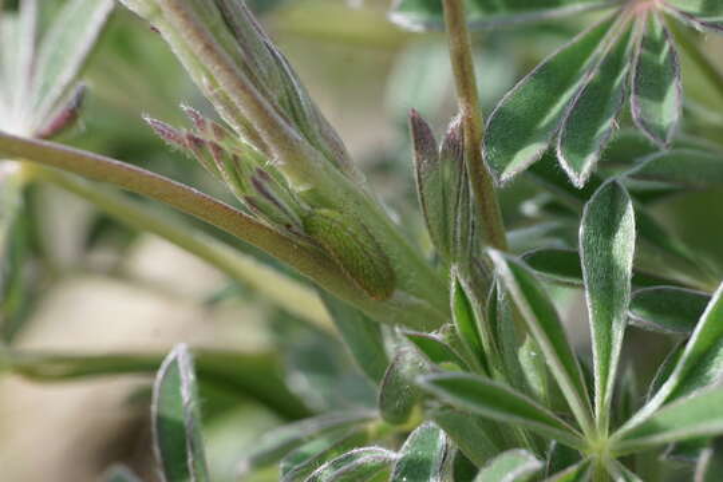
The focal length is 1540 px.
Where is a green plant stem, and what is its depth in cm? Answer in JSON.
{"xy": [200, 248], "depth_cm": 21.1}
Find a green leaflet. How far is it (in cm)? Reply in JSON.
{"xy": [607, 283], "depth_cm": 16.3}
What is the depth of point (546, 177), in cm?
19.9
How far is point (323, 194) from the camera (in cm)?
16.6
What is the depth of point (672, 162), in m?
0.193
